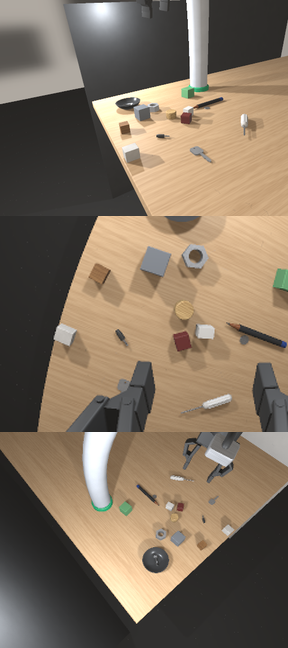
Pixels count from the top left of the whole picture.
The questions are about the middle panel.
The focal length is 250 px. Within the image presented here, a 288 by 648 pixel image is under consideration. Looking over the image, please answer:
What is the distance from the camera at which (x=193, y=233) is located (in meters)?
0.41

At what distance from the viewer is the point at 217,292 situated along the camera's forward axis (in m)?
0.43

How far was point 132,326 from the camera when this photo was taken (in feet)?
1.47

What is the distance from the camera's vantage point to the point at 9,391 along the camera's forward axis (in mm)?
1355

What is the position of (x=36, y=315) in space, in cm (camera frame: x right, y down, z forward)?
(-57.2, -3.6, 125.0)

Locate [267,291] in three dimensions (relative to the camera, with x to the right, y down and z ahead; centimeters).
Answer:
(23.3, -6.2, 42.9)

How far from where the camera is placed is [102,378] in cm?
47.0

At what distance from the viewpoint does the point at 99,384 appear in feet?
1.55

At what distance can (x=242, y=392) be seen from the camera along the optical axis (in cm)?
47.8

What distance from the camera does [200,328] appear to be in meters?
0.42
